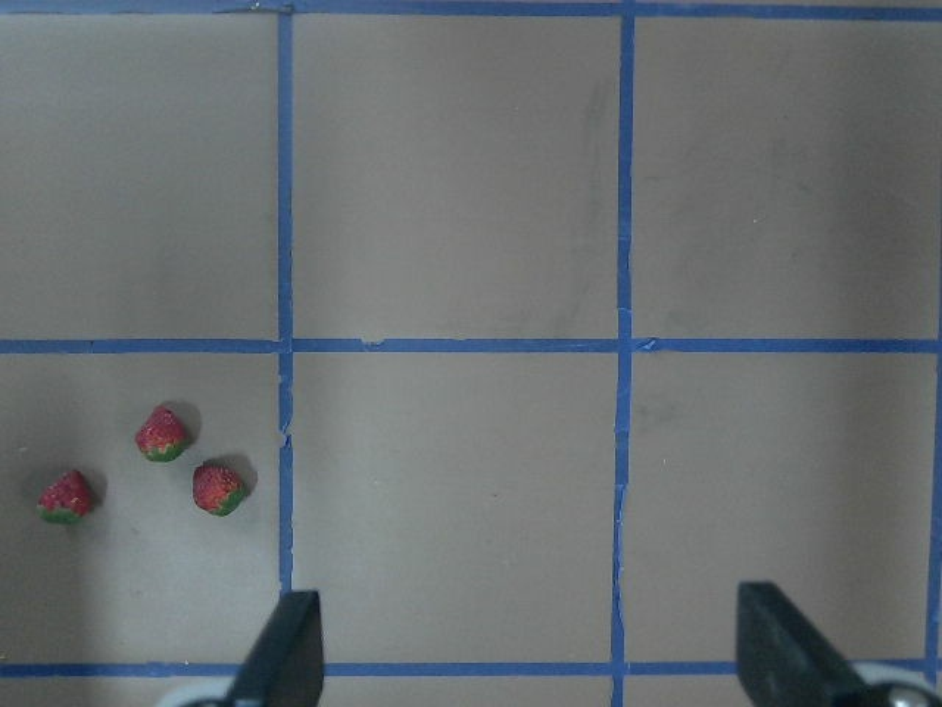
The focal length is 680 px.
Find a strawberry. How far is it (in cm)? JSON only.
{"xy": [162, 438], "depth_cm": 45.9}
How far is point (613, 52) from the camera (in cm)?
48.1
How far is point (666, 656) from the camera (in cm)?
50.4
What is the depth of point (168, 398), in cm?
48.7
